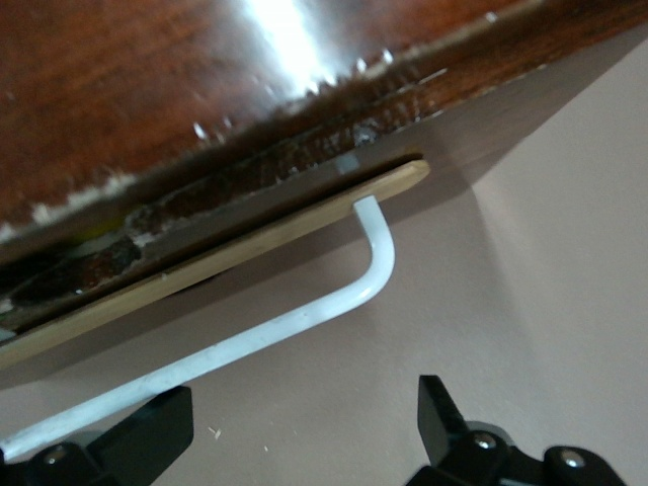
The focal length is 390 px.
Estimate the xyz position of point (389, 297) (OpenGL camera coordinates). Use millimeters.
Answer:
(44, -35, -276)

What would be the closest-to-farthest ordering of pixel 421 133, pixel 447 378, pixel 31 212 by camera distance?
pixel 31 212, pixel 421 133, pixel 447 378

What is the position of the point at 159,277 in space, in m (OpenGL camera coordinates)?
(-0.052, -0.010, -0.122)

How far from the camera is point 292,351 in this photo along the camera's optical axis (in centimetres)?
27.5

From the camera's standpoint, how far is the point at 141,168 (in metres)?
0.074

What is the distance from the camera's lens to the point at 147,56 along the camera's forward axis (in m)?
0.076

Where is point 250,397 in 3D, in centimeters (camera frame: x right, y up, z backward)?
(-5.3, -10.5, -27.3)

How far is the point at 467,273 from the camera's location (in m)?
0.276

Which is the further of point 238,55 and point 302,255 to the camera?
point 302,255

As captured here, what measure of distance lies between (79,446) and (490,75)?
0.135 meters

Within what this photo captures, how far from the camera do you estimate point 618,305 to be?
26.7cm

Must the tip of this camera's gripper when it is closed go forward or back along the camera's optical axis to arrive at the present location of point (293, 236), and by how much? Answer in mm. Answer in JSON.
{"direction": "back", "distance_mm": 31}

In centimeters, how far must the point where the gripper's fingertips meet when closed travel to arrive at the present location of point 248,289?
13.1

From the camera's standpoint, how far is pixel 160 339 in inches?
11.10

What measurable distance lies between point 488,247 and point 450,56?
221 millimetres

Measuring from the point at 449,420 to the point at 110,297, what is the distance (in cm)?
11.0

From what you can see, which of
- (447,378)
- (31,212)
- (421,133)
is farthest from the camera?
(447,378)

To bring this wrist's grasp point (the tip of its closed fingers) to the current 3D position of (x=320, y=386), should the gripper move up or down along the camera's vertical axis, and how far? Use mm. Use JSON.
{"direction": "down", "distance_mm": 34}

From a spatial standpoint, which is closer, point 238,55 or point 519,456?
point 238,55

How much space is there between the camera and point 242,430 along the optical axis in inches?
10.64

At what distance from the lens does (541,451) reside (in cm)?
25.7

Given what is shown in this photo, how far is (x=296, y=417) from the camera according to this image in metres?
0.269

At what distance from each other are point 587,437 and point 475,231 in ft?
0.505

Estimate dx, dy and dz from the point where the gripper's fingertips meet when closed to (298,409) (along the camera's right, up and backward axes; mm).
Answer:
(-10, -50, -106)

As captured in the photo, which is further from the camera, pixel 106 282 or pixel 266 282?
pixel 266 282

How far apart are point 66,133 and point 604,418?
32.7 centimetres
